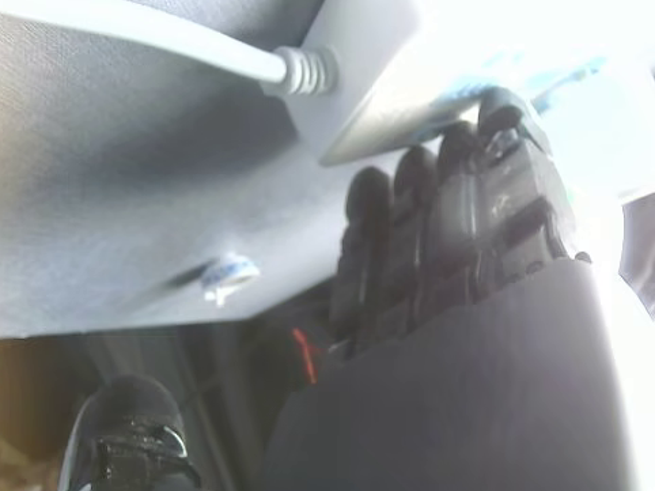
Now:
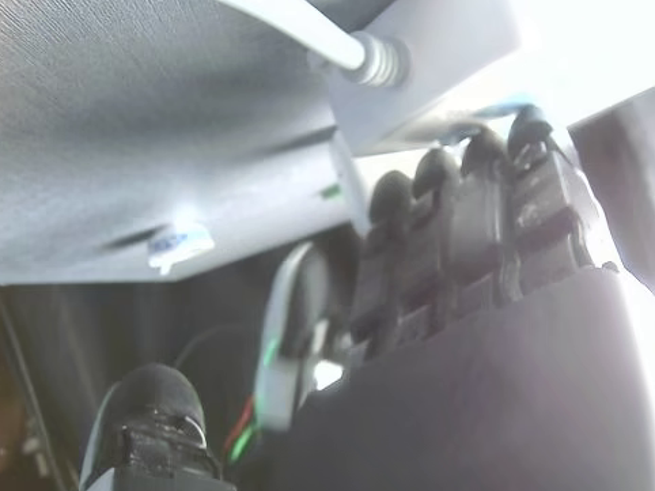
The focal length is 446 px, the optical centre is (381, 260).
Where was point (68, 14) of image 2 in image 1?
[52, 71]
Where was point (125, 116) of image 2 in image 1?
[134, 156]
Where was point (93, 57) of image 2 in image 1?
[86, 106]
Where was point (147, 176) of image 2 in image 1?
[176, 211]
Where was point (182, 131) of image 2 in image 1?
[192, 163]
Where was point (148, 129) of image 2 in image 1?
[160, 166]
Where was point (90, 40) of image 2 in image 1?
[78, 90]
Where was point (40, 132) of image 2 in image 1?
[66, 180]
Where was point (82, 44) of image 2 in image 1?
[72, 95]
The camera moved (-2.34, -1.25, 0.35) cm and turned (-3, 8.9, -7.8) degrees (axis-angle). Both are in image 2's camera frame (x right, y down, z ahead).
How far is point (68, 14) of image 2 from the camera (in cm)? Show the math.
Same point in image 1: (52, 71)
Lens distortion: small
With the camera's turn undone = (52, 71) rotated by (3, -8.9, 7.8) degrees = (-45, -43)
Disparity in x = -45 - 68 = -113 px
Pixels from centre = -45 - 381 = -426 px
Depth = (focal length * move right - pixels from centre * move ahead) / disparity = (446 * (-2.34) - (-426) * 0.35) / (-113) = (-1043.64 - (-149.1)) / (-113) = -894.54 / (-113) = 7.9 cm
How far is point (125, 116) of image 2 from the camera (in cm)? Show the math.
Same point in image 1: (134, 156)
Lens distortion: small
With the camera's turn undone = (134, 156) rotated by (3, -8.9, 7.8) degrees = (50, 77)
Disparity in x = 50 - 125 = -75 px
Pixels from centre = 50 - 381 = -331 px
Depth = (focal length * move right - pixels from centre * move ahead) / disparity = (446 * (-2.34) - (-331) * 0.35) / (-75) = (-1043.64 - (-115.85)) / (-75) = -927.79 / (-75) = 12.4 cm
